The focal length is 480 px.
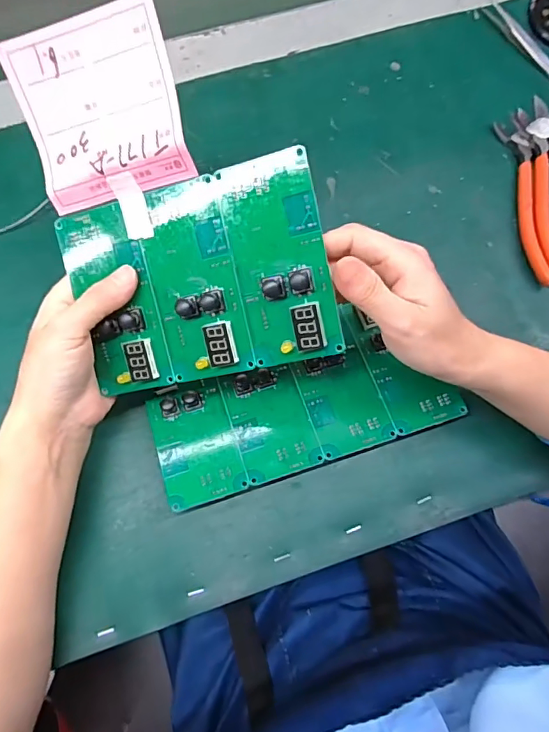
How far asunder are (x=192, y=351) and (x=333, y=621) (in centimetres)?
27.6

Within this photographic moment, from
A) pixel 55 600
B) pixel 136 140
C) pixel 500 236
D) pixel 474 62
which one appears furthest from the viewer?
pixel 474 62

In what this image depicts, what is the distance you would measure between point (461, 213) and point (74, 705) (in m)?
1.018

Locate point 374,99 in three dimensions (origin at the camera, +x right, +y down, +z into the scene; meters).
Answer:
(0.083, -0.221, 0.401)

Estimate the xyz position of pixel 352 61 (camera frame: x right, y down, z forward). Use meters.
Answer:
(0.066, -0.257, 0.409)

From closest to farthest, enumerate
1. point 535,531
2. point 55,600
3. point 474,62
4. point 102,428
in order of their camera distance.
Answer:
point 55,600, point 102,428, point 474,62, point 535,531

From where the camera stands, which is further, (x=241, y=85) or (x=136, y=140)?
(x=241, y=85)

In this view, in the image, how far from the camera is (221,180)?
253mm

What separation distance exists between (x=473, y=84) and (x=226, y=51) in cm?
21.4

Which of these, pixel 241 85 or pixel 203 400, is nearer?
pixel 203 400

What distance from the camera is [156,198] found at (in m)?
0.263

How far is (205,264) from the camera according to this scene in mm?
264

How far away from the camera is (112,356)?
0.939 feet

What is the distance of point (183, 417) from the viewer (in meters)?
0.319

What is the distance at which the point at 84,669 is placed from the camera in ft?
2.936

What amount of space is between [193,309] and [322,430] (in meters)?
0.117

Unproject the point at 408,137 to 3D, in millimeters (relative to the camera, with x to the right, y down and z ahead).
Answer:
(110, -187, 396)

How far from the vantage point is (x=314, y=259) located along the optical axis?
0.816 feet

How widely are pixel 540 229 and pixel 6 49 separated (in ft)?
1.180

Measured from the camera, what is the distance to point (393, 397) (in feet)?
1.057

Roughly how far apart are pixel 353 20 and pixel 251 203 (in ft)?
0.941

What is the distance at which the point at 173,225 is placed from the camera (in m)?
0.264

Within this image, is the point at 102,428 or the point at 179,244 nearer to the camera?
the point at 179,244
